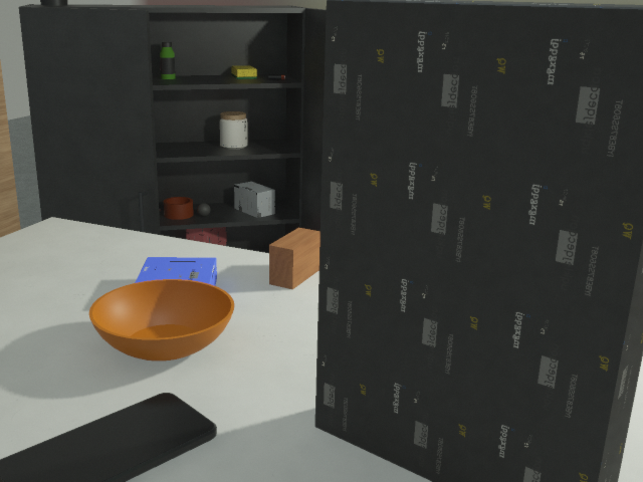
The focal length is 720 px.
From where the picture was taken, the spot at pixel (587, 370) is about 40.1cm away.
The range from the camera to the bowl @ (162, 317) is 68.9cm.
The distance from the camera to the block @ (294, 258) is 77.5cm.
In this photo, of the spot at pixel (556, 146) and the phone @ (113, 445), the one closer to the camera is the spot at pixel (556, 146).
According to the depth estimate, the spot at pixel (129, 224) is 199.8cm from the camera.
